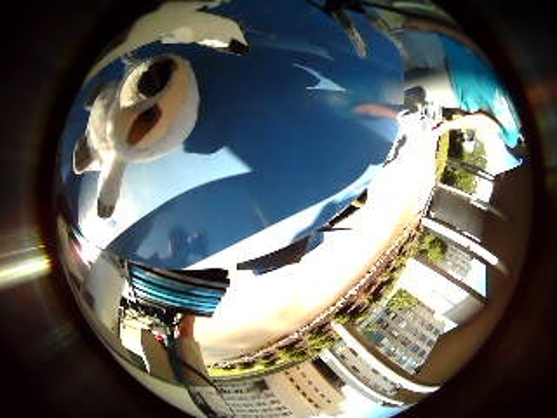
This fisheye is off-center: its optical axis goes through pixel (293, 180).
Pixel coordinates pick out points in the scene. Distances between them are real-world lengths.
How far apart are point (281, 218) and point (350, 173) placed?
0.159 m

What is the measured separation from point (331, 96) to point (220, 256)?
0.959ft

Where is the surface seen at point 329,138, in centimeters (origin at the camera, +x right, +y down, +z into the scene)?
(6.1, -8.6, 19.0)

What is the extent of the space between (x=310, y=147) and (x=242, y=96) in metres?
0.109

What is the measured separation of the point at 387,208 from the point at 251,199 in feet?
9.928

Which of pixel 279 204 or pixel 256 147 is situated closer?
pixel 256 147

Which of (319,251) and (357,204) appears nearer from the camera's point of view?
(357,204)

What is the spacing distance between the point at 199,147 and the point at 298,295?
246.0 centimetres

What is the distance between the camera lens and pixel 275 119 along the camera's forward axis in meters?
0.143

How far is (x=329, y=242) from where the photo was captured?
5.777ft

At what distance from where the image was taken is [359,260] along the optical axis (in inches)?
98.60

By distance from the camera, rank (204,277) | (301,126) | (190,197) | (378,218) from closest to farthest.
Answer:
(190,197) < (301,126) < (204,277) < (378,218)

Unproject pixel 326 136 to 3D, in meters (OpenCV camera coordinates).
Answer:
(0.054, -0.087, 0.185)

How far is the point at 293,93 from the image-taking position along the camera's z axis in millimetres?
141

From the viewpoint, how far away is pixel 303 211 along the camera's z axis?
21.2 centimetres

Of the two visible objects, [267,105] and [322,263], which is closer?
[267,105]

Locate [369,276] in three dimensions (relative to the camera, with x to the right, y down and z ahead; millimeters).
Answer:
(2630, 2717, 3483)

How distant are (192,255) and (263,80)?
0.791 feet

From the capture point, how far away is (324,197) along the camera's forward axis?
22.5 cm

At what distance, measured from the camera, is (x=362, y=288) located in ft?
11.488

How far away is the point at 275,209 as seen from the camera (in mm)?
185

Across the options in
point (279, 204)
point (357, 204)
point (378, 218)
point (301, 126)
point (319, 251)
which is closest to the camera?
point (301, 126)

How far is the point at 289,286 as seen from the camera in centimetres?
165.2
